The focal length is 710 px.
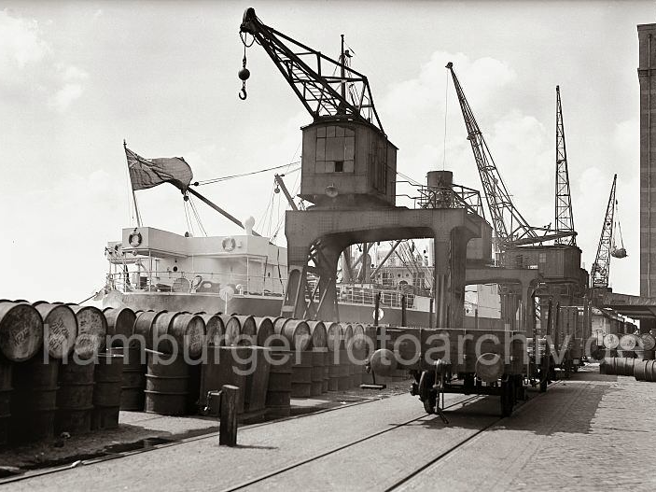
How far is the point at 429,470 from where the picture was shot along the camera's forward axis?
904 centimetres

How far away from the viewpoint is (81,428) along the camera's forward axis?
1132 cm

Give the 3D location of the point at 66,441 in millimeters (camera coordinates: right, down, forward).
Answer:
(-3932, 2935, 10781)

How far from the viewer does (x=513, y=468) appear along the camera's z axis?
9314mm

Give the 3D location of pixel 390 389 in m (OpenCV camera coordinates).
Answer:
(1.92, 4.41, 21.91)

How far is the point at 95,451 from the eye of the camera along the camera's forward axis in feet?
33.1

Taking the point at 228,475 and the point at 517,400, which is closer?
the point at 228,475

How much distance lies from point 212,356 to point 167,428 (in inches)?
79.1

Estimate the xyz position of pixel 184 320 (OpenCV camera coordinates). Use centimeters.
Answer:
(-281, 146, 1401)

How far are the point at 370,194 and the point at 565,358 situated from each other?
31.6ft

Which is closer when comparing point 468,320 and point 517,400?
point 517,400

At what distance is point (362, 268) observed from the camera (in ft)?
188

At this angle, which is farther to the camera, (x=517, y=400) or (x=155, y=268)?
(x=155, y=268)

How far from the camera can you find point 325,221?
2664 cm

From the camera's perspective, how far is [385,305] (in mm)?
51227

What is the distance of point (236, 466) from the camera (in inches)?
360

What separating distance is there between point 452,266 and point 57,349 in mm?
19826

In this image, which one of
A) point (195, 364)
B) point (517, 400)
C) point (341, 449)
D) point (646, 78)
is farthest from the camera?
point (646, 78)

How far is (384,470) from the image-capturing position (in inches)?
356

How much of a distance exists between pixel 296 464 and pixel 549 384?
18.2 meters

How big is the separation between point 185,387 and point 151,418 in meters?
0.90

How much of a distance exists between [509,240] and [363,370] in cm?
4830

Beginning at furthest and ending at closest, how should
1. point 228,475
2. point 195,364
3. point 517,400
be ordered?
point 517,400 > point 195,364 > point 228,475
